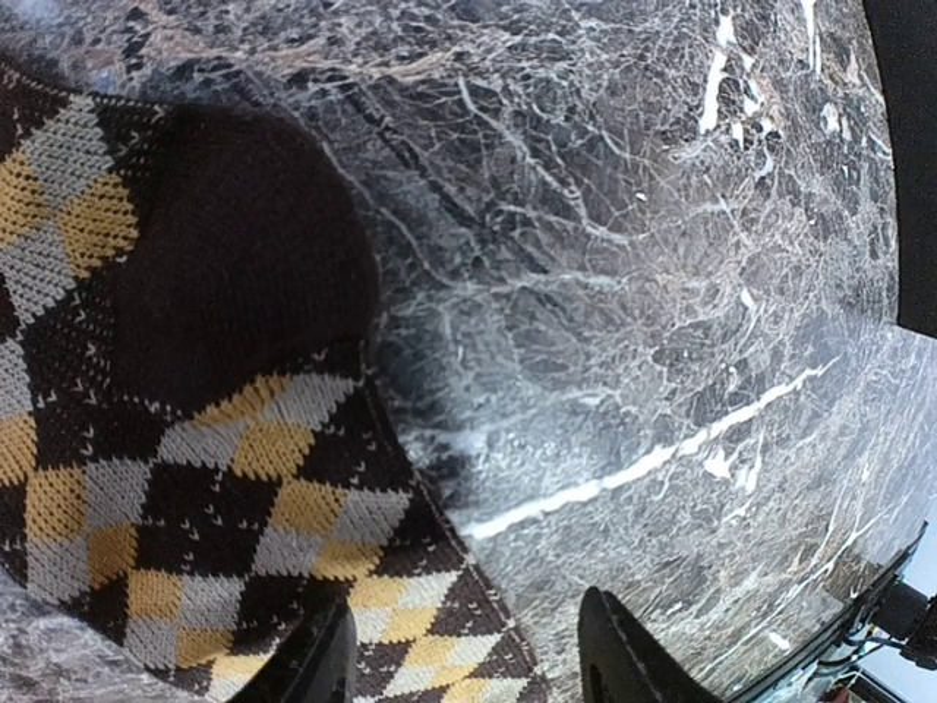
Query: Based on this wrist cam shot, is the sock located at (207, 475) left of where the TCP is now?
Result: yes
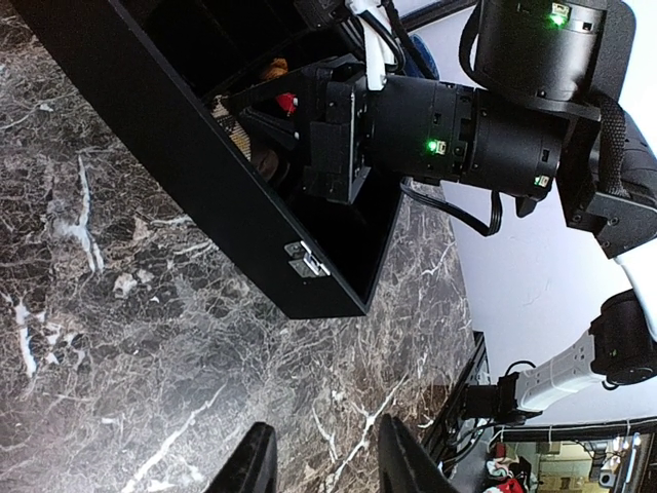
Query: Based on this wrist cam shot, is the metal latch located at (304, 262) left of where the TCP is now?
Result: yes
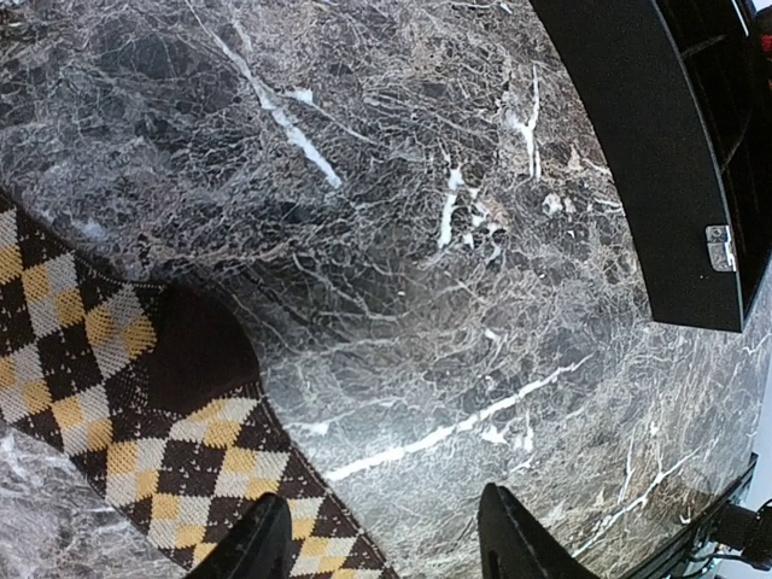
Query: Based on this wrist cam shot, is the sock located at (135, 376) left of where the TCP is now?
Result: yes
